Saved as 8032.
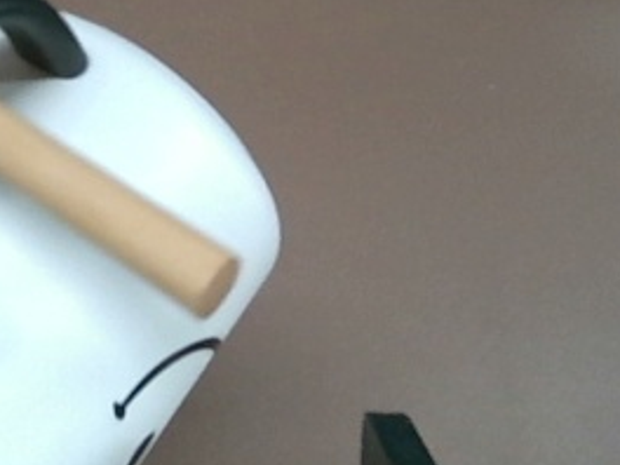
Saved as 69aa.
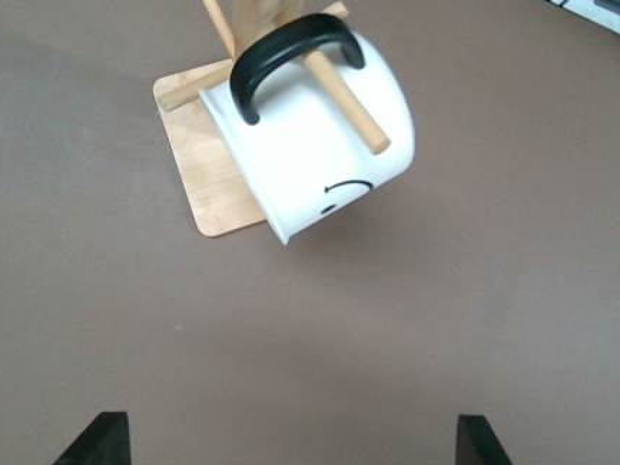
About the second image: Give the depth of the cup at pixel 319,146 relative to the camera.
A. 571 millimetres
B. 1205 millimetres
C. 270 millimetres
C.
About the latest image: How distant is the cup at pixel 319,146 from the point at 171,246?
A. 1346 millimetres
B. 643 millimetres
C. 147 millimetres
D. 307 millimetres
D.
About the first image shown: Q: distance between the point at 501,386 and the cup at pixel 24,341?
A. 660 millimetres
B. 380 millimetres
B.
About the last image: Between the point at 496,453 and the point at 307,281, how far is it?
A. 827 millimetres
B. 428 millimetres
B.
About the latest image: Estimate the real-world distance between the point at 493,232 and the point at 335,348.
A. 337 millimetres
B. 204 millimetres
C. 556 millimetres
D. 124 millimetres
B.
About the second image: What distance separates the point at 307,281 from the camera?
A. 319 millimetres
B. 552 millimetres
B.
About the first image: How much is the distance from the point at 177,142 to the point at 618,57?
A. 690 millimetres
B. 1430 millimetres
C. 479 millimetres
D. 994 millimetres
C.
